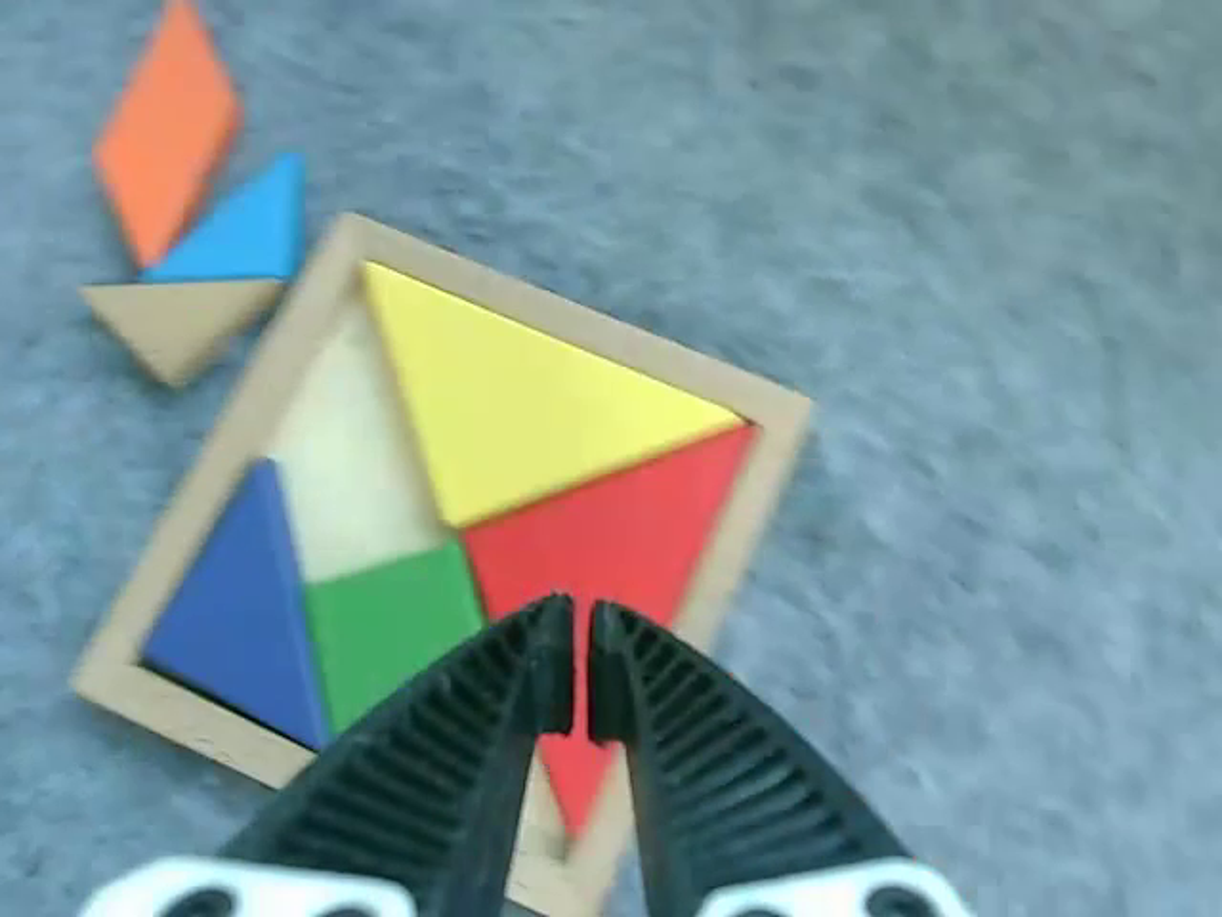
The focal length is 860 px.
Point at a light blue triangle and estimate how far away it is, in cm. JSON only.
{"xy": [249, 239], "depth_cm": 20.2}
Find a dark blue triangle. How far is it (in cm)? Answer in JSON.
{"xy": [231, 635], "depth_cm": 18.1}
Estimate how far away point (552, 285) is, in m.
0.208
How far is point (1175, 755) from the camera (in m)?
0.180
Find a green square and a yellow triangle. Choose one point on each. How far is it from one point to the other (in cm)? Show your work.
Green square: pixel (384, 619), depth: about 18.0 cm
Yellow triangle: pixel (524, 415), depth: about 19.0 cm
Gap across the image: about 5.1 cm
Depth gap = 19.0 - 18.0 = 1.0 cm
Distance = sqrt(gap across the image^2 + depth gap^2) = sqrt(5.1^2 + 1.0^2) = 5.2 cm
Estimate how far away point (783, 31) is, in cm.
22.3
